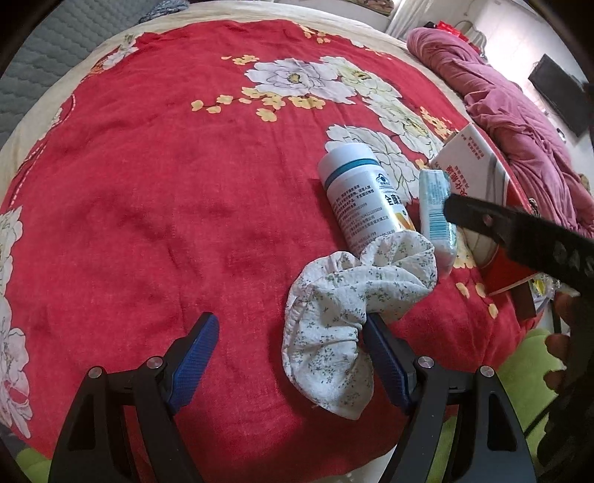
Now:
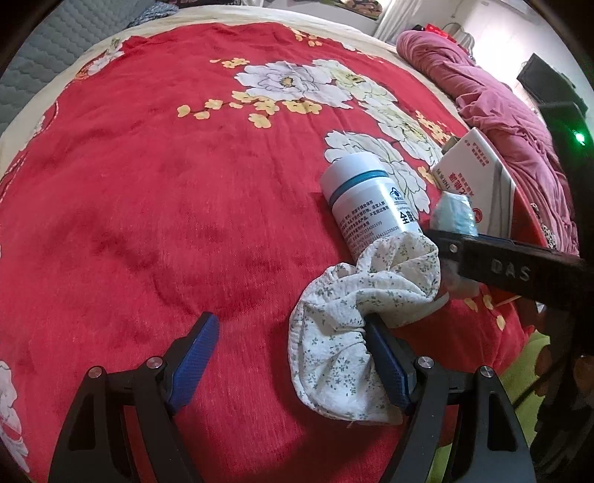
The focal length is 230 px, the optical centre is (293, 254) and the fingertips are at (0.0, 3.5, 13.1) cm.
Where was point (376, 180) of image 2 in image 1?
[365, 166]
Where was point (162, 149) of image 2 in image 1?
[177, 139]
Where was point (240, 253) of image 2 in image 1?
[245, 227]
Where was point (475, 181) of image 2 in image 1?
[470, 173]
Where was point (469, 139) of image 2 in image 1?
[466, 134]
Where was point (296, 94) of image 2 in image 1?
[302, 90]
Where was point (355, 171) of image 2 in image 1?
[347, 158]
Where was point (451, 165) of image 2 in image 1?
[449, 158]
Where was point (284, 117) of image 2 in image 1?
[289, 112]
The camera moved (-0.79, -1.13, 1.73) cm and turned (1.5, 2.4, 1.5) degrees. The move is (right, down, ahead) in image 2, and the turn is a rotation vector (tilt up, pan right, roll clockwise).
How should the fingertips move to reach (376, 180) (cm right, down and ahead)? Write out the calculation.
Match in image 1: (365, 166)
Lens distortion: small
Corrected for the turn = (365, 166) rotated by (-1.5, -2.4, -1.5) degrees = (352, 172)
Parallax in x = 352 - 376 = -24 px
Pixels from centre = 352 - 293 = 59 px
Depth = (focal length × move right - pixels from centre × move ahead) / parallax = (230 × (-0.79) - 59 × 1.73) / (-24) = (-181.7 - 102.07) / (-24) = -283.77 / (-24) = 11.8 cm
Right of the camera ≈ 4.7 cm
Down from the camera ≈ -4.2 cm
From the fingertips = (right, down, depth) - fingertips = (4.7, -4.2, 11.8) - (0.0, 3.5, 13.1) = (4.7, -7.7, -1.3) cm
Between the fingers? no
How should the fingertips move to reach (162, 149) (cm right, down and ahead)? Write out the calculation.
Match in image 1: (177, 139)
Lens distortion: too large to triangulate
Depth ≈ 14.1 cm
Right of the camera ≈ -9.9 cm
Down from the camera ≈ -8.0 cm
From the fingertips = (right, down, depth) - fingertips = (-9.9, -8.0, 14.1) - (0.0, 3.5, 13.1) = (-9.9, -11.5, 1.0) cm
Between the fingers? no
